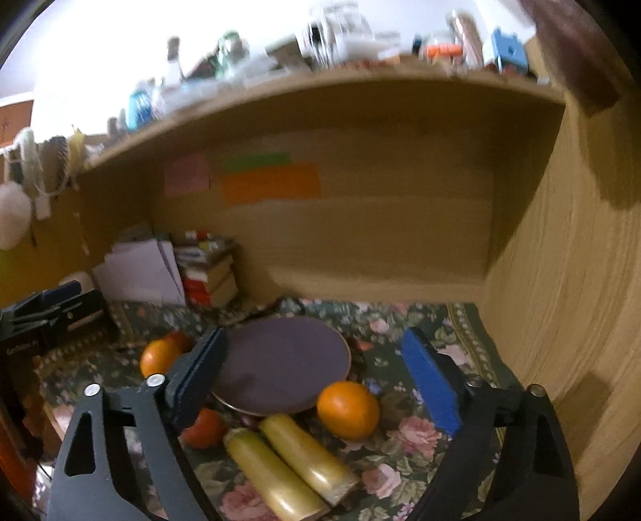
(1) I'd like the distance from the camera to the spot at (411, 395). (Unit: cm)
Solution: It's 25.2cm away.
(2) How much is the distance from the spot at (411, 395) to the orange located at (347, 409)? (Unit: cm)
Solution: About 10.9cm.
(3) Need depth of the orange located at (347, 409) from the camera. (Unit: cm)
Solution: 19.3cm or so.
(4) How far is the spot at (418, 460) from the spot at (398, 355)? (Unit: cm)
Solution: I'd say 16.8cm.
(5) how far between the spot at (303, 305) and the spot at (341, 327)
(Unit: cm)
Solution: Just about 10.0cm.
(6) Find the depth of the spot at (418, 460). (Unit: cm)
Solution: 16.3cm from the camera.
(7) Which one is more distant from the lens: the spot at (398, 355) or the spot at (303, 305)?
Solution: The more distant is the spot at (303, 305).
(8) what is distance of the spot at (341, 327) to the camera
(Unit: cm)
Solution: Its depth is about 41.1cm.
